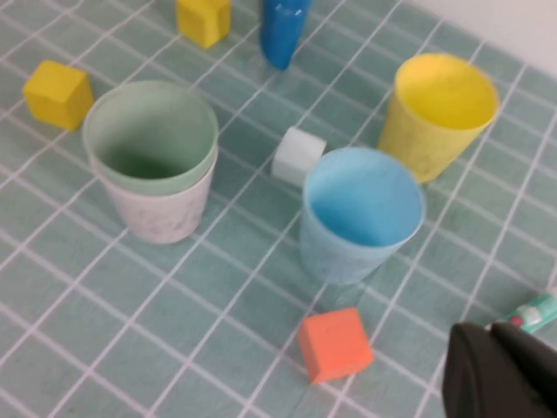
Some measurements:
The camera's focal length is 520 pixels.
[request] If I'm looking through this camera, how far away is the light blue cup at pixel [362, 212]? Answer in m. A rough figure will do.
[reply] 0.41 m
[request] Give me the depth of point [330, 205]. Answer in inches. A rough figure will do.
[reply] 16 in
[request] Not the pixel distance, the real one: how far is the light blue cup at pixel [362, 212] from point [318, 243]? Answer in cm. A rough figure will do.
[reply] 7 cm
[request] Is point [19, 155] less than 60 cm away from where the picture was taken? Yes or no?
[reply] yes
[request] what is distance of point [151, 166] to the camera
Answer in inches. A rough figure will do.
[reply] 16 in
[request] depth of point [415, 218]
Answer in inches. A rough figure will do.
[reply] 14 in
